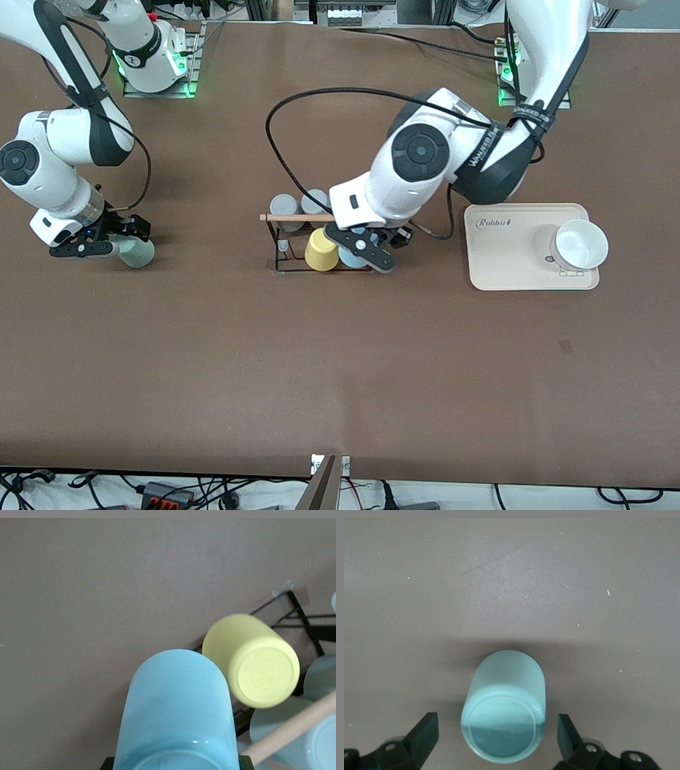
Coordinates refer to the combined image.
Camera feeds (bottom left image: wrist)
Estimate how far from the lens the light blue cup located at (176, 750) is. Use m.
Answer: 0.117
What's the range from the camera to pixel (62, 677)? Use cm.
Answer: 36.3
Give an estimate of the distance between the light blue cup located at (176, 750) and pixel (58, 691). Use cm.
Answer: 28.2
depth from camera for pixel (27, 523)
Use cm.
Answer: 34.7
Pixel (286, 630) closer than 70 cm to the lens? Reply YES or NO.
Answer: YES
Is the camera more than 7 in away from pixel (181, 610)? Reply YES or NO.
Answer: YES
